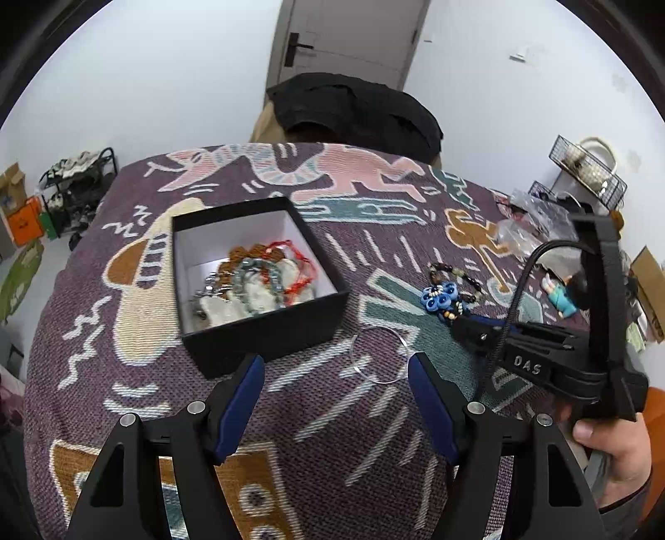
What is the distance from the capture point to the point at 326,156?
0.385 meters

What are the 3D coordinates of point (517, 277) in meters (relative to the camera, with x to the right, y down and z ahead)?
(0.281, -0.017, 0.320)

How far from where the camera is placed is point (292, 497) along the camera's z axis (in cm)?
11.6

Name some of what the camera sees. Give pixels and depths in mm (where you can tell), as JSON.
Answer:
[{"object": "black open box", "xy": [266, 327], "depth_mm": 141}, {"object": "thin clear bangle", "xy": [378, 353]}, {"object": "small figurine", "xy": [562, 295]}, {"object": "black garment", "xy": [357, 108], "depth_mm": 529}]

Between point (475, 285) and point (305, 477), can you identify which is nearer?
point (305, 477)

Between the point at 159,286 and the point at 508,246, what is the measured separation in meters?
0.477

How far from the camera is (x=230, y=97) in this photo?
109.6 centimetres

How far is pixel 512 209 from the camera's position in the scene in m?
0.477

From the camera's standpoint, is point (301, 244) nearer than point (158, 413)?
No

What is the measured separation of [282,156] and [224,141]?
132.4 cm

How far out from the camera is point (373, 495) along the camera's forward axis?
0.408 feet

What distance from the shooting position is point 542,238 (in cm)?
36.0

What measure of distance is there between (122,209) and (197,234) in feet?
0.611

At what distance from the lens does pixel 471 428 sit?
2.49 inches

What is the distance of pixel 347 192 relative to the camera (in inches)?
14.15

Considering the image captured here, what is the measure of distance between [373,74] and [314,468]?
72.48 inches

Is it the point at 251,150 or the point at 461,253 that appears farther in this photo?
the point at 251,150

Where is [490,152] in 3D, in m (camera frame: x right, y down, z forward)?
(0.692, -0.607, 0.866)
